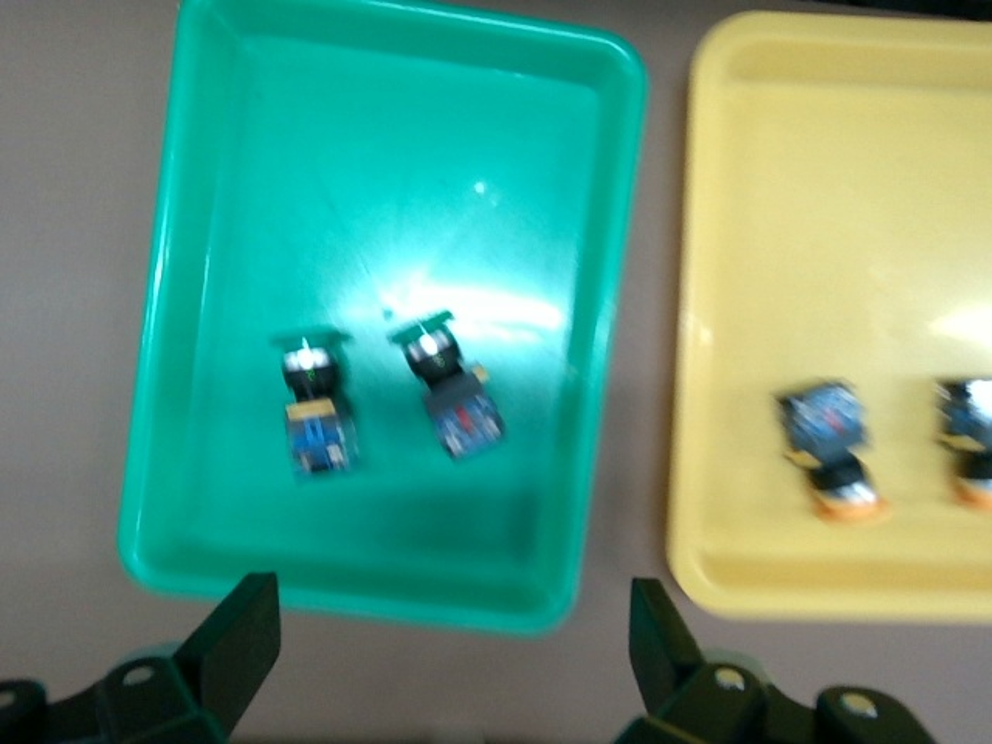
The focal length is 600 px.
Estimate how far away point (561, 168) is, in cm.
35.0
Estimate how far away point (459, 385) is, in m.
0.321
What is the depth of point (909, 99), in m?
0.355
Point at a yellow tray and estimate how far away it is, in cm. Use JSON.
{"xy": [837, 200], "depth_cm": 35.6}
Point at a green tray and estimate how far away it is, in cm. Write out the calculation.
Pixel: (386, 141)
Endpoints: (149, 280), (612, 336)
Size in the image = sqrt((612 - 149)^2 + (336 - 280)^2) = 466 px
Physical size: about 25.0 cm
Depth = focal length * physical size / size in the image = 600 * 25.0 / 466 = 32.2 cm
